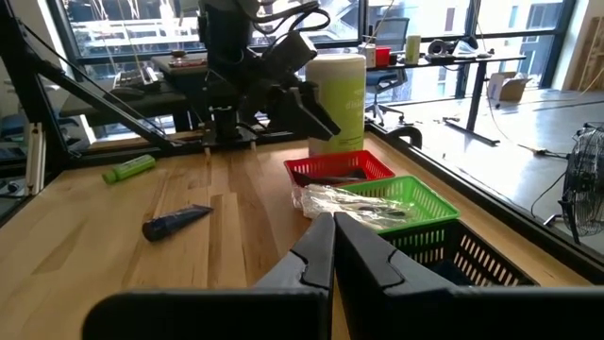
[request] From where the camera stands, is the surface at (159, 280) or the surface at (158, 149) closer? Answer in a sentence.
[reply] Comparing how far the surface at (159, 280) and the surface at (158, 149) are from the camera, the nearer is the surface at (159, 280).
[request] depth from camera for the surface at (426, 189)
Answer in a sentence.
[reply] From the viewpoint of this photo, the surface at (426, 189) is 42 centimeters away.
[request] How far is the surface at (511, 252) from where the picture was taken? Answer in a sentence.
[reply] Relative to the camera, the surface at (511, 252) sits at a depth of 37 centimeters.
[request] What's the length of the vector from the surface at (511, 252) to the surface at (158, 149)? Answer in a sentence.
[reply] A string stretched from the surface at (511, 252) to the surface at (158, 149) would measure 70 centimeters.
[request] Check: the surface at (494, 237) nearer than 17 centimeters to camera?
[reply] No.
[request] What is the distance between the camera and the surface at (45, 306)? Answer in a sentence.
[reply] In camera coordinates, the surface at (45, 306) has a depth of 33 centimeters.
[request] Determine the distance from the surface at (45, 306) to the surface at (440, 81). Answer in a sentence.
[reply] Taking depth into account, the surface at (45, 306) and the surface at (440, 81) are 417 centimeters apart.
